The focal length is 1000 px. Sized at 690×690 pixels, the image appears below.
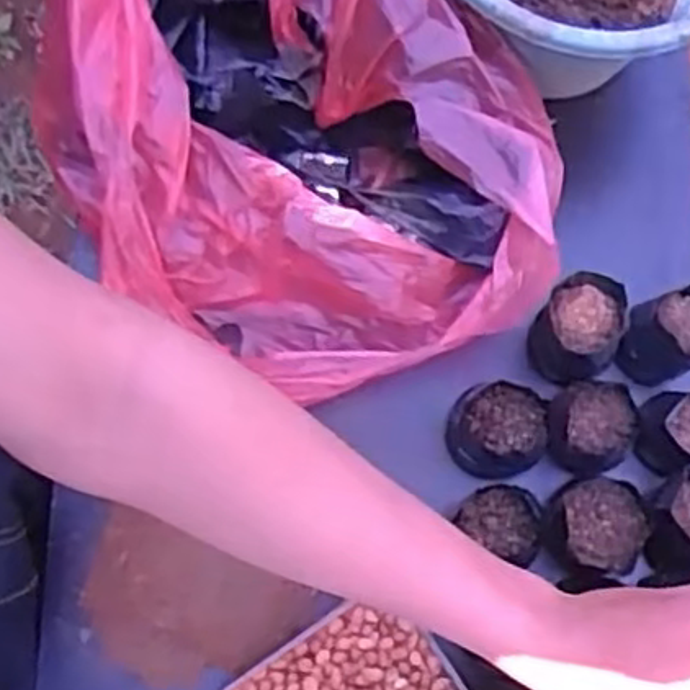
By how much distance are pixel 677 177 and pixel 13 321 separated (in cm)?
68.1

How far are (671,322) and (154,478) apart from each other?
0.447 meters

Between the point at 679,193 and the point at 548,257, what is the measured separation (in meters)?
0.256

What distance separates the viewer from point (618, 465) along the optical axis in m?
0.743

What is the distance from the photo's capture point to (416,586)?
0.430 metres

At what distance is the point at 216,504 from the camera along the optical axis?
0.399m

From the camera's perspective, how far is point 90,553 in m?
0.700

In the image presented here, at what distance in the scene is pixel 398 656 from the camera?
66.3 centimetres

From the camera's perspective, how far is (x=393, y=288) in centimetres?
71.2

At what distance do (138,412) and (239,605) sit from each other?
0.371 metres

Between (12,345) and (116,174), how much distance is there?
14.30 inches

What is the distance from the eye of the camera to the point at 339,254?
0.697 m

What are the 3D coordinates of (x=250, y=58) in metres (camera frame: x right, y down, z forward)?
(-0.073, -0.227, 0.810)

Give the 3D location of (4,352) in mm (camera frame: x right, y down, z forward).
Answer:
(-107, 2, 331)

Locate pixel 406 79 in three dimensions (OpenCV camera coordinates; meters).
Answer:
(0.042, -0.180, 0.681)

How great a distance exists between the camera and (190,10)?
793 millimetres

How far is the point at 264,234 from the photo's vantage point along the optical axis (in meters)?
0.701

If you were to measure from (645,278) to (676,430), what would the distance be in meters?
0.235
